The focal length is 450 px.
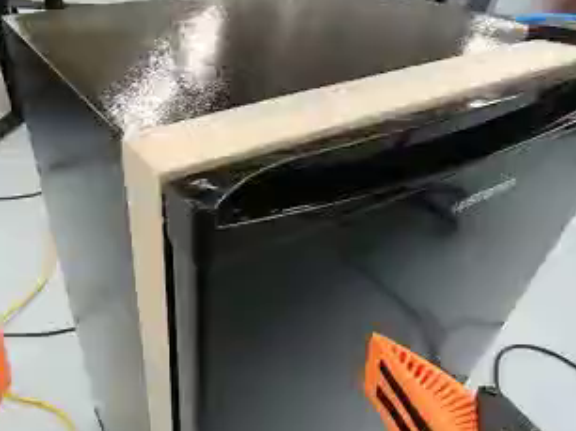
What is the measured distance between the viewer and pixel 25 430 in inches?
31.77

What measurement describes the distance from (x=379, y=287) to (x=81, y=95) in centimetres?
24.4

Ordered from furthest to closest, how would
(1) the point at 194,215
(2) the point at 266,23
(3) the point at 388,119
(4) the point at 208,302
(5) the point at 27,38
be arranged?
(2) the point at 266,23 > (5) the point at 27,38 > (3) the point at 388,119 > (4) the point at 208,302 > (1) the point at 194,215

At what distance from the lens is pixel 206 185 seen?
21.4 centimetres

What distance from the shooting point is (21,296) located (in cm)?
110.2

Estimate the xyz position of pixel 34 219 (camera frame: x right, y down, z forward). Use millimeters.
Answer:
(-849, 8, 1388)

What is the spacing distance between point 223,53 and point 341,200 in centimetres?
18.8

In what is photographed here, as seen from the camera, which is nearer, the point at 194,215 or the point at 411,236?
the point at 194,215

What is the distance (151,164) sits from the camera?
21.7 centimetres

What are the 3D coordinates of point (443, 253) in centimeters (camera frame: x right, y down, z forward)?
(11.4, 3.0, 37.3)

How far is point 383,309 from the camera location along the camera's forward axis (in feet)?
1.198

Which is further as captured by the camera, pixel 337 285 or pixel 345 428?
pixel 345 428

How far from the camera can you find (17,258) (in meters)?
1.216

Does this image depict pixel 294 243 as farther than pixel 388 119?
No

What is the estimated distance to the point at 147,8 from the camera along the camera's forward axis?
47.6 centimetres

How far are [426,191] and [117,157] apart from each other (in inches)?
7.44

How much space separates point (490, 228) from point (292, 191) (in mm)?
229

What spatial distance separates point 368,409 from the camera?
48.7 centimetres

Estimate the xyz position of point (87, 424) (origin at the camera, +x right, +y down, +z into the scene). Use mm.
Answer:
(-410, 435, 844)

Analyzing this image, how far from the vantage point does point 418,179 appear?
0.959 ft

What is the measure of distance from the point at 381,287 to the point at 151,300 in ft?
0.537

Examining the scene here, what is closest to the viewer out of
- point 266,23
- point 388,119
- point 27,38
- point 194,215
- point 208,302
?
point 194,215

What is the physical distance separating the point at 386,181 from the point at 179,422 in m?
0.236
